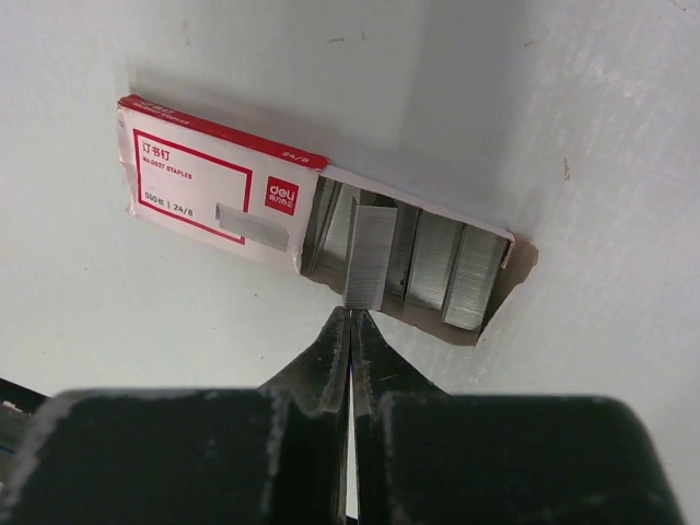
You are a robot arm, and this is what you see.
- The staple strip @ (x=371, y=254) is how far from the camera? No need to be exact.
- Estimated at 12 centimetres.
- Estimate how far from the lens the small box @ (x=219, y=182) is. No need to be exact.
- 13 centimetres.
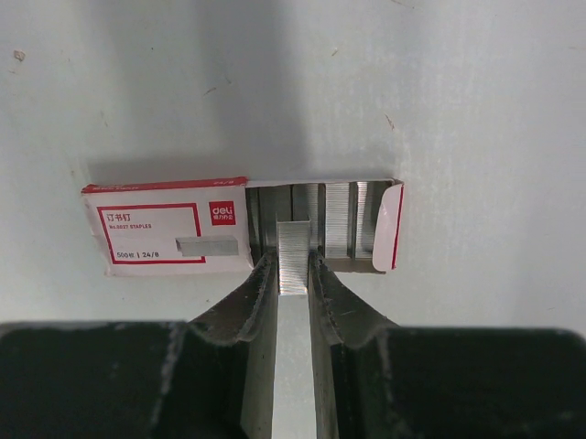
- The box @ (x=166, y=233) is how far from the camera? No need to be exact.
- Estimated at 14 centimetres.
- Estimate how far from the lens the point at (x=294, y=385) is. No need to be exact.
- 19 centimetres.
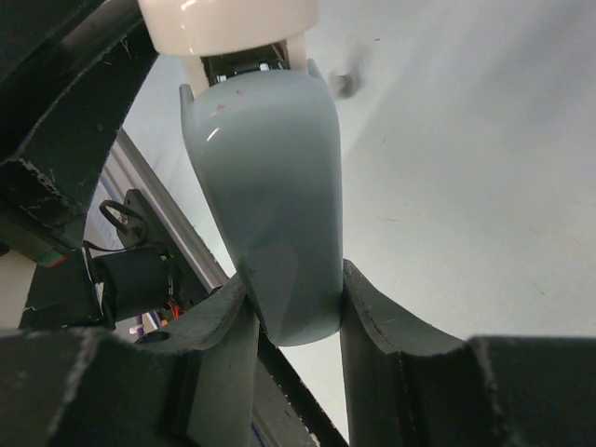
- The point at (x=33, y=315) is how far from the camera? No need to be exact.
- Estimated at 26 centimetres.
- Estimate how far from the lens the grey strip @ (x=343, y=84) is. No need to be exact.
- 22 centimetres.
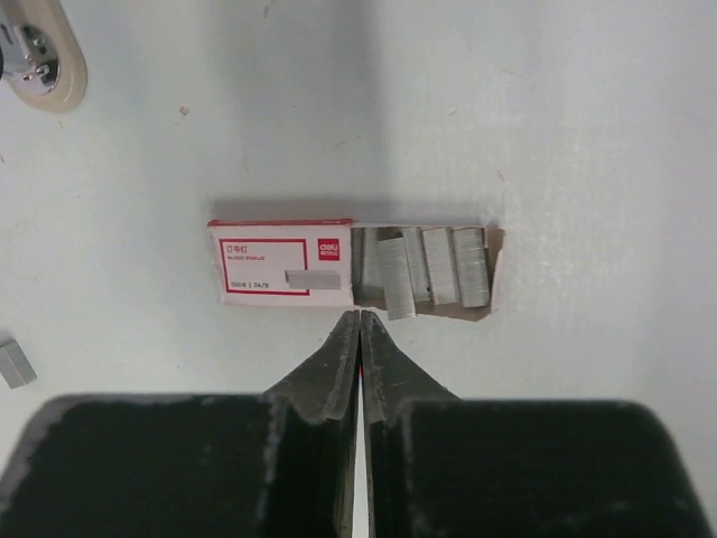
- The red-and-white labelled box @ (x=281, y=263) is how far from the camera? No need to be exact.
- Estimated at 19 centimetres.
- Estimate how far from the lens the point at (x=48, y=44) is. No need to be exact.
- 19 centimetres.
